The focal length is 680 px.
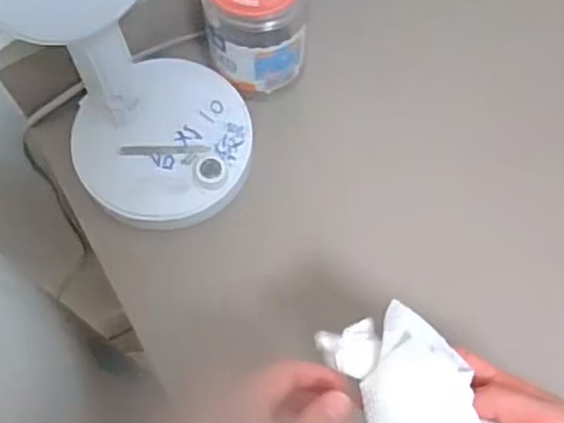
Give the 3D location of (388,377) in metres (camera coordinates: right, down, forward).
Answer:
(0.058, 0.091, 0.373)

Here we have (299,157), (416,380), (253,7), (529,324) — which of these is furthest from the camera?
(299,157)

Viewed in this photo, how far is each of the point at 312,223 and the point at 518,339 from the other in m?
0.193

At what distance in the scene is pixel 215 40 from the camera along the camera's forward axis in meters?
0.548

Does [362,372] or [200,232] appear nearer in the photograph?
[362,372]

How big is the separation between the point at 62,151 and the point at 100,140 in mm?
34

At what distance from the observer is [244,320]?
594 mm

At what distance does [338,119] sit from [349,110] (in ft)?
0.043

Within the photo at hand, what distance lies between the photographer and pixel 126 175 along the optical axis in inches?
21.80

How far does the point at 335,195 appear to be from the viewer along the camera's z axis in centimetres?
60.4

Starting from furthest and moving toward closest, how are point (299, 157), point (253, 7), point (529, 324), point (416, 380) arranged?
point (299, 157)
point (529, 324)
point (253, 7)
point (416, 380)

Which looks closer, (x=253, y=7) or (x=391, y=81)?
(x=253, y=7)

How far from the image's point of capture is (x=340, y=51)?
0.619 metres

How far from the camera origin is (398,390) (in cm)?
37.1

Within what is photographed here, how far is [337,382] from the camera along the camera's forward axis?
387 millimetres

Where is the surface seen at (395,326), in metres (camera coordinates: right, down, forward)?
(0.063, 0.064, 0.379)

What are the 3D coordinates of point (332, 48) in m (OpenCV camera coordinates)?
(0.045, -0.146, 0.620)

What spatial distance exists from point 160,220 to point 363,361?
0.229m

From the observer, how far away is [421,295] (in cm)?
57.2

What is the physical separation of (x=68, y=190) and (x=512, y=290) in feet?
1.229

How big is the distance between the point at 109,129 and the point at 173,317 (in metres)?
0.168

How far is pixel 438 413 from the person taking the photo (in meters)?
0.364

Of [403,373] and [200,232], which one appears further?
[200,232]
